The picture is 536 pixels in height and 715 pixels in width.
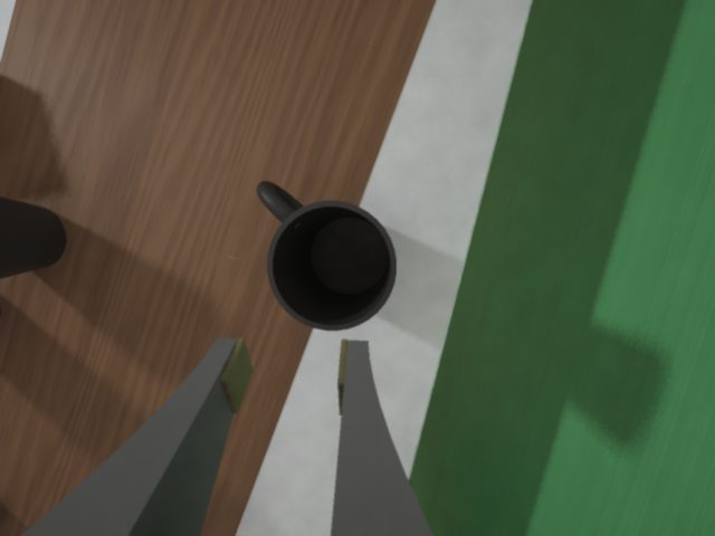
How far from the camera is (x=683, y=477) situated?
222mm

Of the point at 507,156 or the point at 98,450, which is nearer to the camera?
the point at 98,450

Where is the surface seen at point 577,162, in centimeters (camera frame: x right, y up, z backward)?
(27.8, 13.3, -44.4)

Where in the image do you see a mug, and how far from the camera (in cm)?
[327, 260], 28.5 cm

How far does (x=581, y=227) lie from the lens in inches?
15.76

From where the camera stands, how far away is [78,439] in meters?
0.318

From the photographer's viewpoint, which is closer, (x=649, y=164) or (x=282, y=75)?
(x=282, y=75)

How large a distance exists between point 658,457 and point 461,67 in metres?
0.313

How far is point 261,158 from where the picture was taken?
11.21 inches

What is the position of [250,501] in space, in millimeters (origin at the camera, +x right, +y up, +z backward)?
(-95, -209, -313)

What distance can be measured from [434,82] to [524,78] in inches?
24.02

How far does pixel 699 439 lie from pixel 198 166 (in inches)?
15.68

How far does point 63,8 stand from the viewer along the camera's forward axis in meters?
0.285

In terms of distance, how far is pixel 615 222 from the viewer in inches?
13.54

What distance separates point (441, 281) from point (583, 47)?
0.465m

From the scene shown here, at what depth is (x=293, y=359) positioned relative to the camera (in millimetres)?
298

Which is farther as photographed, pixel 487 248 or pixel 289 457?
pixel 487 248

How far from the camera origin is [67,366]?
312 mm
